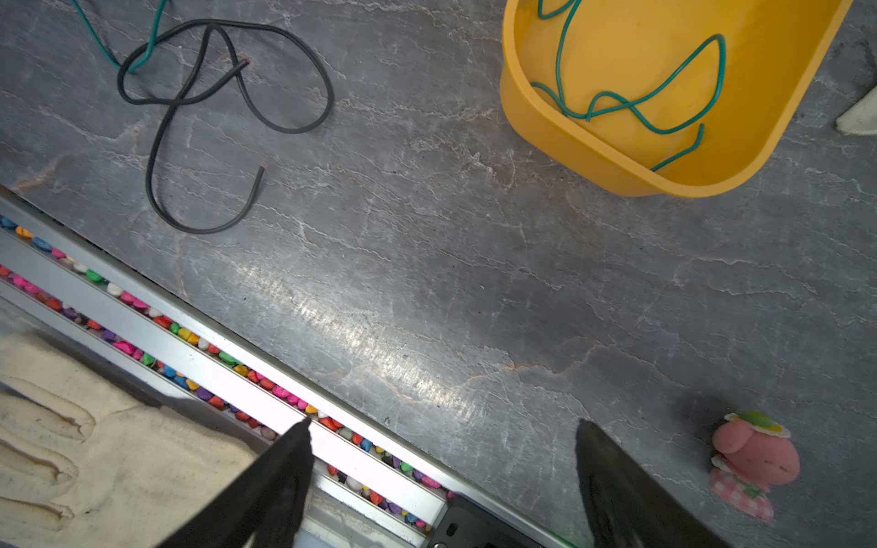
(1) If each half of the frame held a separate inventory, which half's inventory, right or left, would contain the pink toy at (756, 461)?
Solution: Right.
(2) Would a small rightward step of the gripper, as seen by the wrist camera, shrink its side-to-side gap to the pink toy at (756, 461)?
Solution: Yes.
